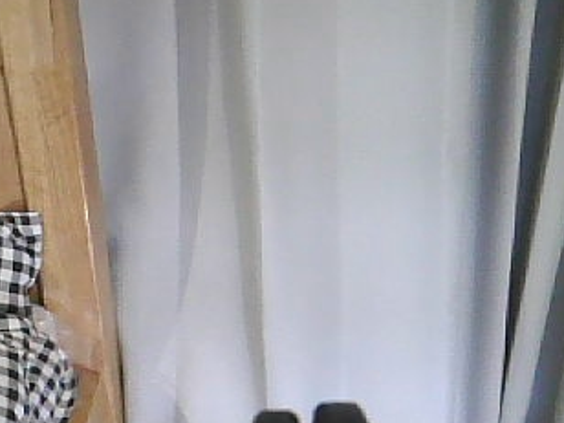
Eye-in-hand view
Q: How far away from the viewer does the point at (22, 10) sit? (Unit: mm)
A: 828
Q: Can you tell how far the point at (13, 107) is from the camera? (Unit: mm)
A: 866
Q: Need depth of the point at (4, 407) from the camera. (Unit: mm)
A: 762
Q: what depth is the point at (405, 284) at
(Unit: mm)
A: 1019
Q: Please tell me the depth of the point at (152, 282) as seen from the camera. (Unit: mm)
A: 1058
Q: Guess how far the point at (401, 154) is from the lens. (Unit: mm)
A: 947
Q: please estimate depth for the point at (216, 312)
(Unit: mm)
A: 1065
